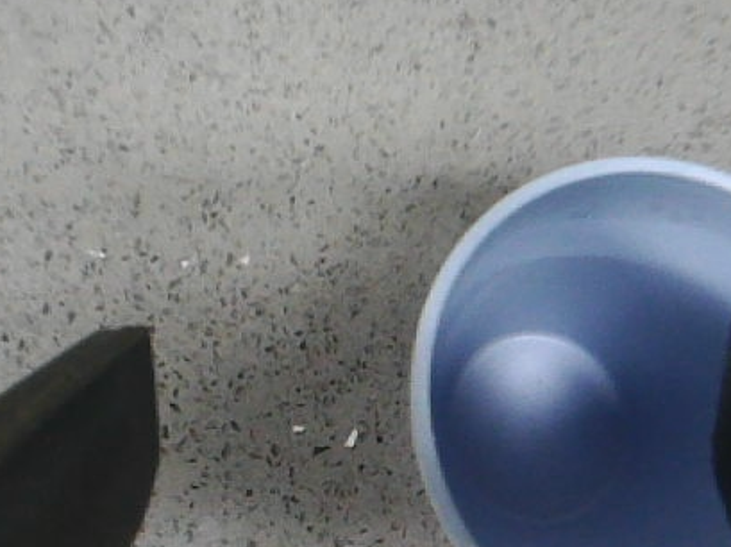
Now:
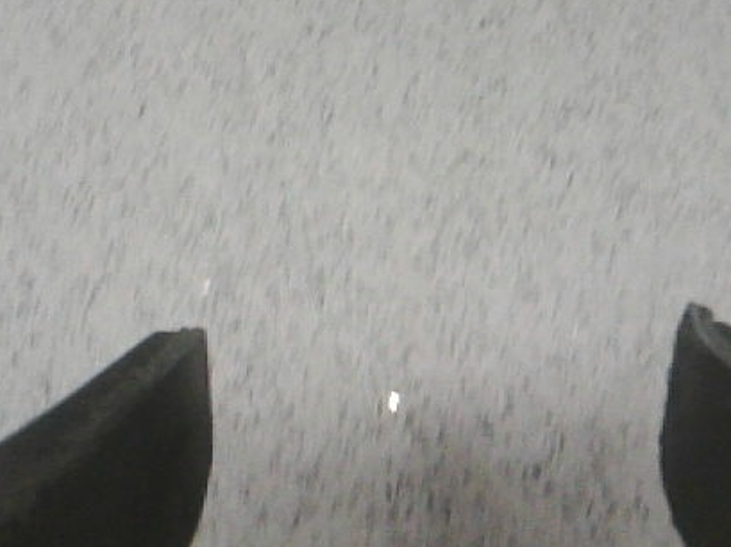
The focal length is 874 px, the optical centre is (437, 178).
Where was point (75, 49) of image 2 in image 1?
out of view
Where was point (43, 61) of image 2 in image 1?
out of view
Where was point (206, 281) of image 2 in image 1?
out of view
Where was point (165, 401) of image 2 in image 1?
on the gripper
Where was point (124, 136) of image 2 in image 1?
out of view
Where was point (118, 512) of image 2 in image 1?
on the gripper
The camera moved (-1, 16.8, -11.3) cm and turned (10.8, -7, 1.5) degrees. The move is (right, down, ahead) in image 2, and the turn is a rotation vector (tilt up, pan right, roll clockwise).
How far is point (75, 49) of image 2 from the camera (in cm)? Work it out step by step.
Same point in image 1: out of view, so can't triangulate
Depth by eye ≈ 32.5 cm
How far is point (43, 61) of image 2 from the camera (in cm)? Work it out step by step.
Same point in image 1: out of view, so can't triangulate
Depth by eye ≈ 32.3 cm
